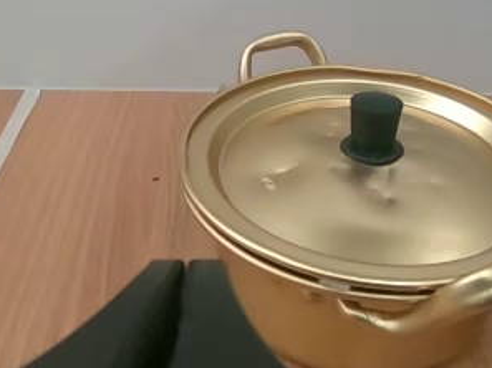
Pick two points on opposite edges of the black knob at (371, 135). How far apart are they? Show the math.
Physical span ≈ 3.2 cm
Edges: (371, 92), (371, 164)
Span in the image = 164 - 92 = 72 px
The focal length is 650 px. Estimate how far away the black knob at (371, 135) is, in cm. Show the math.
Distance from the camera = focal length · physical span / span in the image = 650 · 3.2 / 72 = 28.9 cm
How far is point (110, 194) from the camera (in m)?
0.386
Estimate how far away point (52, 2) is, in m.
0.463
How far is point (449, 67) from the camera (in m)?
0.495
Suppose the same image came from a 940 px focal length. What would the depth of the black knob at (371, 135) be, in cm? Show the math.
Distance from the camera = focal length · physical span / span in the image = 940 · 3.2 / 72 = 41.8 cm
